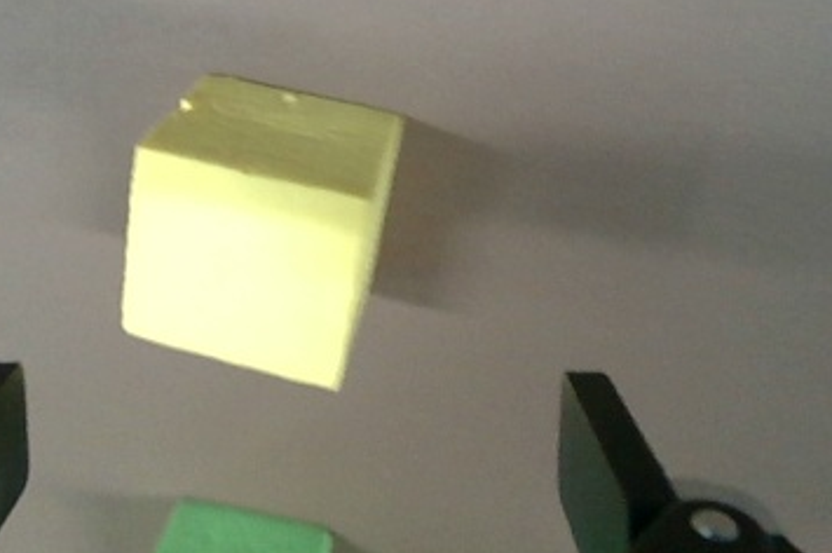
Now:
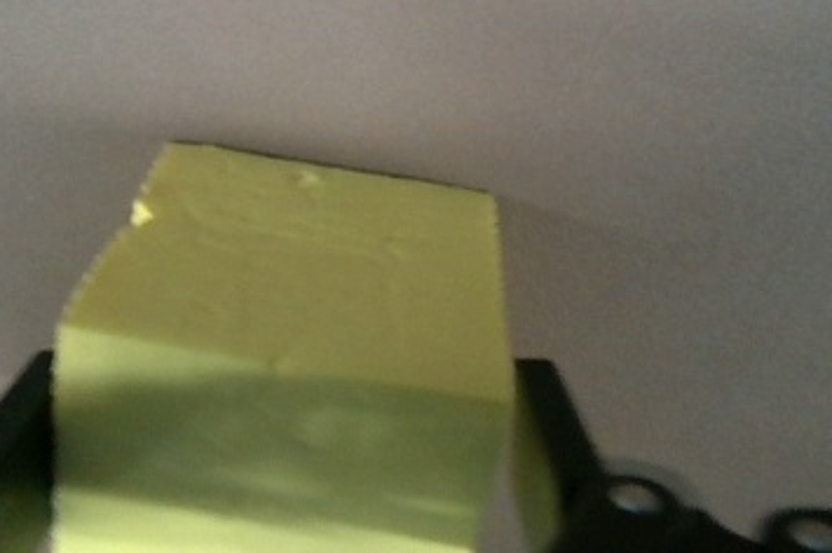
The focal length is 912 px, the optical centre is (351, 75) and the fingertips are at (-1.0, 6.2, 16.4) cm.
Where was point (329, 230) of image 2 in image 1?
[294, 123]
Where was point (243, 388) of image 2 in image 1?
[231, 179]
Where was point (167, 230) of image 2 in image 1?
[200, 114]
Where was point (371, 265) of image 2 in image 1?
[313, 140]
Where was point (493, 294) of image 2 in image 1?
[383, 158]
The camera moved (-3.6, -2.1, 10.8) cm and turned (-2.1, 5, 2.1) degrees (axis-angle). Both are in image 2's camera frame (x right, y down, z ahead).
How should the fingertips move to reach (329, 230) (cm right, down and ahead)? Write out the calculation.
In image 1: (294, 123)
Lens distortion: small
Without the rotation = (294, 123) rotated by (2.1, -5, -2.1) degrees = (215, 93)
Disparity in y = 93 - 230 = -137 px
Pixels from centre = 93 - 75 = 18 px
Depth = (focal length · move down - pixels from centre · move ahead) / disparity = (912 · (-2.1) - 18 · 10.8) / (-137) = (-1915.2 - 194.4) / (-137) = -2109.6 / (-137) = 15.4 cm
Right of the camera = (x - centre x) · depth / focal length = (329 - 351) · 15.4 / 912 = -0.4 cm
Down from the camera = (y - centre y) · depth / focal length = (230 - 75) · 15.4 / 912 = 2.6 cm
Offset = (right, down, depth) - fingertips = (-0.4, 2.6, 15.4) - (-1.0, 6.2, 16.4) = (0.6, -3.6, -1.0) cm
If I closed now, would that point be between the fingertips? no
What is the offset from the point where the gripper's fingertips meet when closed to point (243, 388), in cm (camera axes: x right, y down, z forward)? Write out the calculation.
In image 1: (231, 179)
Lens distortion: small
Without the rotation = (231, 179) rotated by (2.1, -5, -2.1) degrees = (153, 152)
Disparity in y = 152 - 388 = -236 px
Pixels from centre = 152 - 75 = 77 px
Depth = (focal length · move down - pixels from centre · move ahead) / disparity = (912 · (-2.1) - 77 · 10.8) / (-236) = (-1915.2 - 831.6) / (-236) = -2746.8 / (-236) = 11.6 cm
Right of the camera = (x - centre x) · depth / focal length = (243 - 351) · 11.6 / 912 = -1.4 cm
Down from the camera = (y - centre y) · depth / focal length = (388 - 75) · 11.6 / 912 = 4.0 cm
Offset = (right, down, depth) - fingertips = (-1.4, 4.0, 11.6) - (-1.0, 6.2, 16.4) = (-0.4, -2.2, -4.8) cm
If I closed now, would that point be between the fingertips? no
